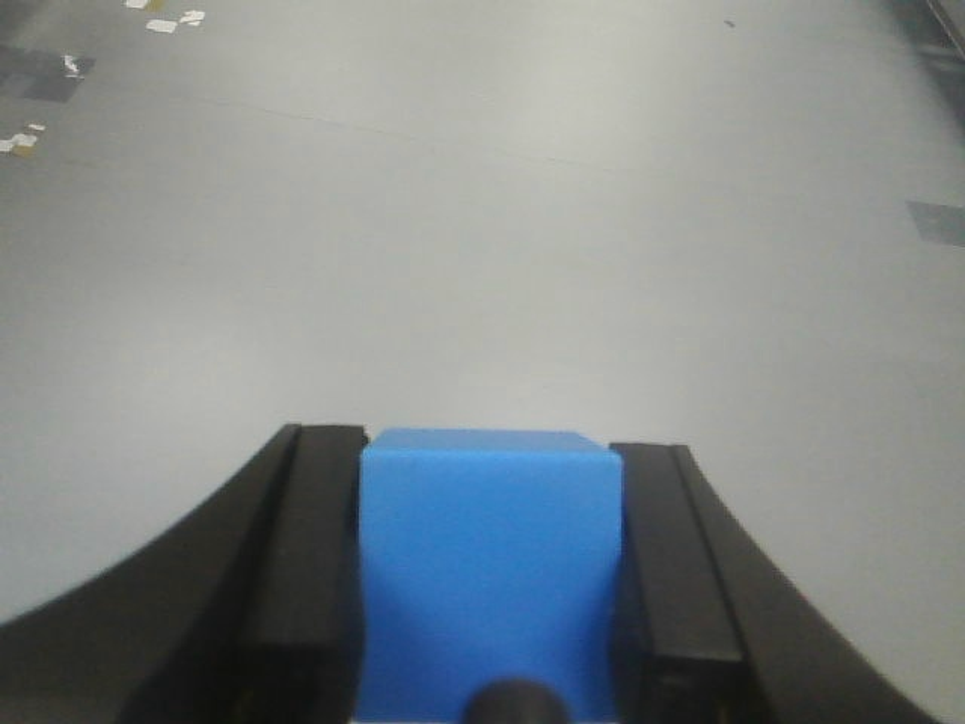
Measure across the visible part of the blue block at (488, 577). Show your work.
Real span ≈ 3.1 cm
Opposite edges: (362, 575), (614, 580)
Span in pixels = √((614 − 362)² + (580 − 575)²) = 252 px
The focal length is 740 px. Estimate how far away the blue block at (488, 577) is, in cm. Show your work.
Distance = focal length × real span / span in pixels = 740 × 3.1 / 252 = 9.1 cm
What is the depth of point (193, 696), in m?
0.065
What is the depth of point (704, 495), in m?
0.100
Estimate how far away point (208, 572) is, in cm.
7.5
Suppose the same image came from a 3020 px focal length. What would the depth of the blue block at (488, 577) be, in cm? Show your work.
Distance = focal length × real span / span in pixels = 3020 × 3.1 / 252 = 37.2 cm
